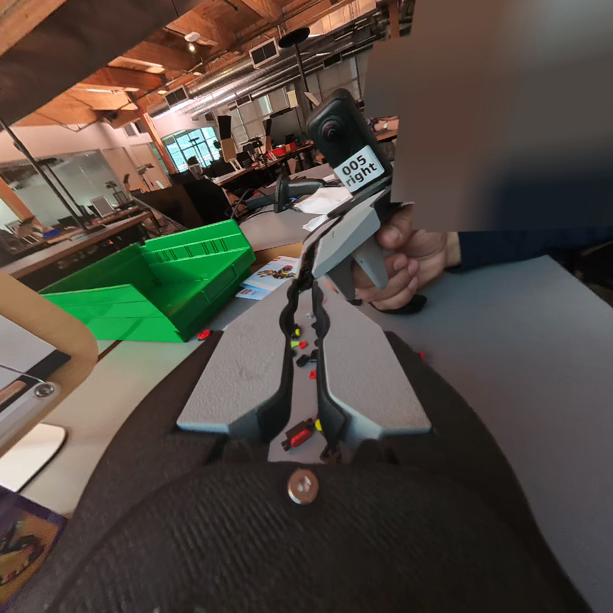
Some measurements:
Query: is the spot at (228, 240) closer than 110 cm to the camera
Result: yes
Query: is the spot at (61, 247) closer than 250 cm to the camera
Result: yes
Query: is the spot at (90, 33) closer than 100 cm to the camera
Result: no
